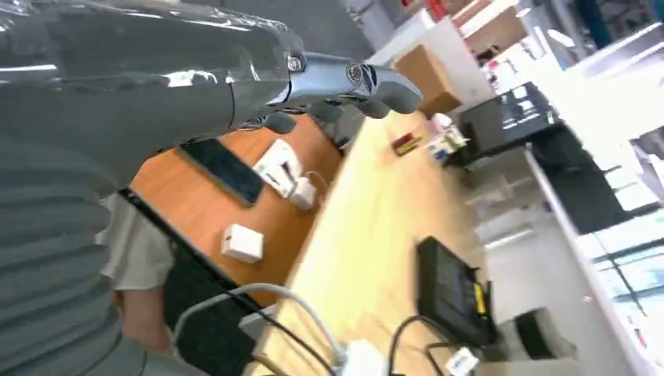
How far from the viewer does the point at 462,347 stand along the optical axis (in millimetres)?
544

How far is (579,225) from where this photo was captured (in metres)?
0.772
